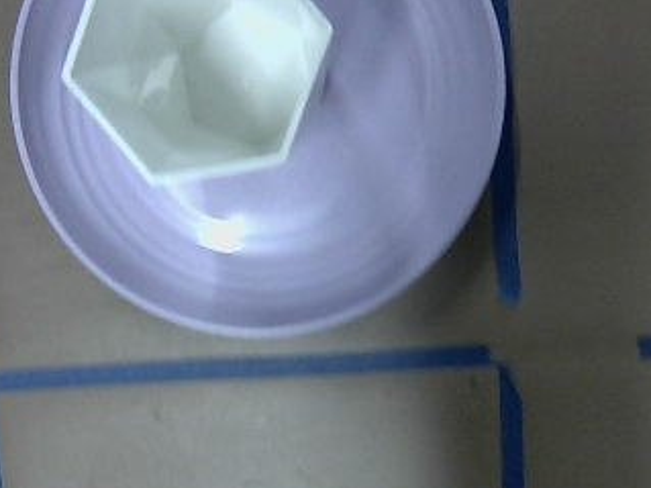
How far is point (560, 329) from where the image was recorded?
424 millimetres

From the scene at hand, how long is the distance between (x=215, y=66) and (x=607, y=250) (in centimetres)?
19.0

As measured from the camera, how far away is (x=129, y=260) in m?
0.42

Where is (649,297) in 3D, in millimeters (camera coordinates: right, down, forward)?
(145, 24, 418)

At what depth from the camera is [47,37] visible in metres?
0.41

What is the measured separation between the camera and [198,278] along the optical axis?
1.376ft

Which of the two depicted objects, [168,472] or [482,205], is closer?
[482,205]

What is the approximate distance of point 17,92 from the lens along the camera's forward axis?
0.41 metres

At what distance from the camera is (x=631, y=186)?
0.41 m

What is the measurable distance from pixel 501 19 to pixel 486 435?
7.36 inches

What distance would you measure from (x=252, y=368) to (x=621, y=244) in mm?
177

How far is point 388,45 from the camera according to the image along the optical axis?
1.328 ft

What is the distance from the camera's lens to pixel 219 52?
414mm

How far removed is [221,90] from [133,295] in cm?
9.8

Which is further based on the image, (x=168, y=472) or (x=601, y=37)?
(x=168, y=472)

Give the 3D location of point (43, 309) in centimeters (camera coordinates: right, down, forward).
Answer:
(-13.1, 3.1, 44.2)

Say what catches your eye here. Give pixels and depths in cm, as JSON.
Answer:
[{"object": "cup", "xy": [201, 54], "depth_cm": 41.5}, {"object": "plate", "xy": [374, 219], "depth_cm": 41.0}]
